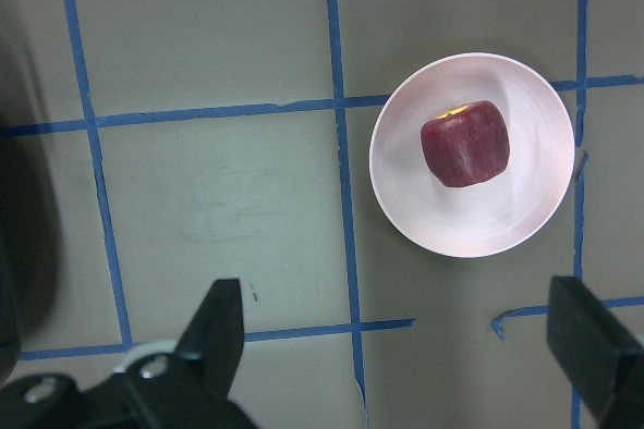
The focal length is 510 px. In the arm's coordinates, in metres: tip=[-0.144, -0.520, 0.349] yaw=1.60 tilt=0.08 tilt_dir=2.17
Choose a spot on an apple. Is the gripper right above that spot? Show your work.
Apple: at (468, 142)
Where the gripper would land: (354, 147)
Error right in the image ≈ 0.091 m
Error up in the image ≈ 0.013 m
Image right, in the arm's axes = (cos(yaw), sin(yaw)) = (cos(1.60), sin(1.60)) = (-0.029, 1.000)
Image up, in the arm's axes = (-sin(yaw), cos(yaw)) = (-1.000, -0.029)
Move = error right · image right + error up · image up = 0.091 · (-0.029, 1.000) + 0.013 · (-1.000, -0.029) = (-0.016, 0.091) m
Goal = tip + move = (-0.144, -0.520) + (-0.016, 0.091) = (-0.160, -0.429) m
Distance to move = √((-0.016)² + 0.091²) = 0.092 m
Lined up (within 0.02 m)? 0.092 ≥ 0.02, so no
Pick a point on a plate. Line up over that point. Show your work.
Plate: at (523, 201)
Where the gripper would land: (354, 147)
Error right in the image ≈ 0.168 m
Error up in the image ≈ -0.058 m
Image right, in the arm's axes = (cos(yaw), sin(yaw)) = (cos(1.60), sin(1.60)) = (-0.029, 1.000)
Image up, in the arm's axes = (-sin(yaw), cos(yaw)) = (-1.000, -0.029)
Move = error right · image right + error up · image up = 0.168 · (-0.029, 1.000) + (-0.058) · (-1.000, -0.029) = (0.053, 0.170) m
Goal = tip + move = (-0.144, -0.520) + (0.053, 0.170) = (-0.091, -0.350) m
Distance to move = √(0.053² + 0.170²) = 0.178 m
Lined up to begin with (within 0.02 m)? 0.178 ≥ 0.02, so no
